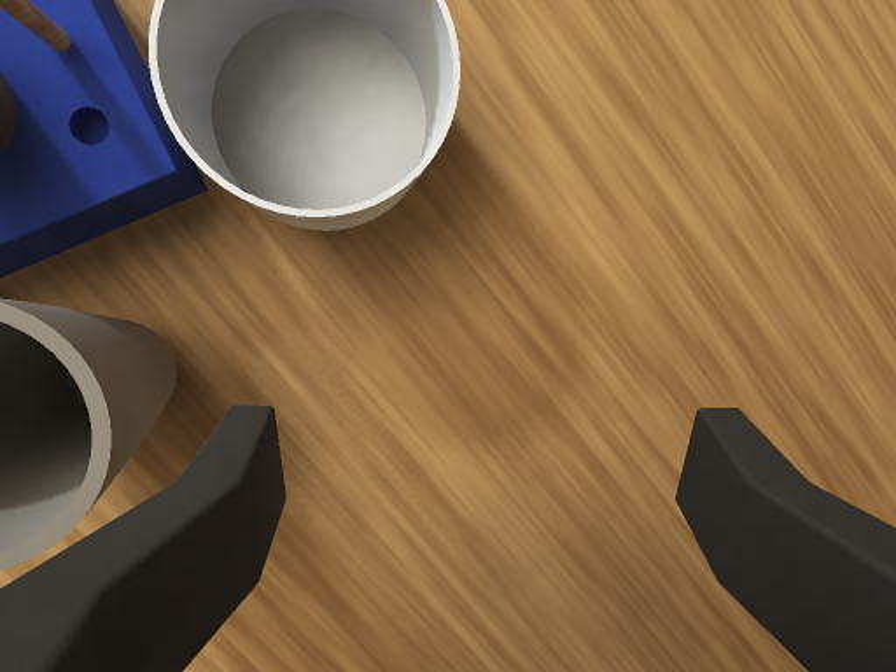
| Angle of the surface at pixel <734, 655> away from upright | 90 deg |
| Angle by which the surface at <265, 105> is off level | 0 deg |
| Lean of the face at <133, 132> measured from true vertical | 90 deg |
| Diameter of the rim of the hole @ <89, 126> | 0.010 m |
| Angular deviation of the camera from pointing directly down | 10 deg |
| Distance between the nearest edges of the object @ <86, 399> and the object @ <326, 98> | 0.046 m |
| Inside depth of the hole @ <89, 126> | 0.006 m |
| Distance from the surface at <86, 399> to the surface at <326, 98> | 0.128 m |
